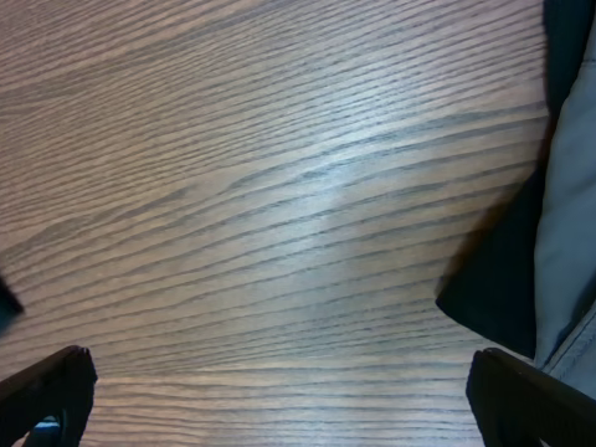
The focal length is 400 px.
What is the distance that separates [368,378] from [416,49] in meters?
0.183

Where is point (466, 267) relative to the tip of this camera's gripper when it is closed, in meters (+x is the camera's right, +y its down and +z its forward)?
(0.090, -0.012, 0.114)

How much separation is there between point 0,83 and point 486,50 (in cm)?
31.3

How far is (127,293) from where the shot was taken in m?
0.275

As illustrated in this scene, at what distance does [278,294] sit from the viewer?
0.245 m

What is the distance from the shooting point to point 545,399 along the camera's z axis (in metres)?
0.071

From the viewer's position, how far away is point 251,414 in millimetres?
265

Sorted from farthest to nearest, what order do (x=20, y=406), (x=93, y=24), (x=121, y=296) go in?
1. (x=121, y=296)
2. (x=93, y=24)
3. (x=20, y=406)

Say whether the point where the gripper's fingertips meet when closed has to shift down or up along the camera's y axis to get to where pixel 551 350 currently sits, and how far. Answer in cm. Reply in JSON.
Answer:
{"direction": "down", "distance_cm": 2.5}

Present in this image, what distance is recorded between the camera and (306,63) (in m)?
0.218

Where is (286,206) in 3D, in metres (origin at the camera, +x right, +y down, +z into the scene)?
(-0.007, -0.010, 0.235)

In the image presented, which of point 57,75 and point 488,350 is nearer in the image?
point 488,350

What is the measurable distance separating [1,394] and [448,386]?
0.716 ft

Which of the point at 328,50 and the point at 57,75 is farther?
the point at 57,75

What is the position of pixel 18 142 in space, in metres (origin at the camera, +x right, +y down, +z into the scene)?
(-0.202, -0.059, 0.280)

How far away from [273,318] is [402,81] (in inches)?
6.05

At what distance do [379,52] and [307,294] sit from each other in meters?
0.139

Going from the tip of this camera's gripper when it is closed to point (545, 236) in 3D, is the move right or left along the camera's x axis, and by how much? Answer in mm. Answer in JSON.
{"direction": "right", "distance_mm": 112}

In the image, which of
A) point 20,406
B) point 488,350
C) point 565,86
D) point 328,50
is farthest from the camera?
point 328,50

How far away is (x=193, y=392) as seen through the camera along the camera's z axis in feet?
0.902

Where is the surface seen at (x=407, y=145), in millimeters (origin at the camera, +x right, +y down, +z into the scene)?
(57, -40, 212)

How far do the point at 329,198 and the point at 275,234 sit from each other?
0.129 ft

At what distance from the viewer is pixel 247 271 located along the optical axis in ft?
0.814

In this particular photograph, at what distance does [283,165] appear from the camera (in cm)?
23.1

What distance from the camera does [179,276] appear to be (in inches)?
10.31

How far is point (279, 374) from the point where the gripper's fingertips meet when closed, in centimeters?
17.1

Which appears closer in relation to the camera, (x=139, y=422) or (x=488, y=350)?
(x=488, y=350)
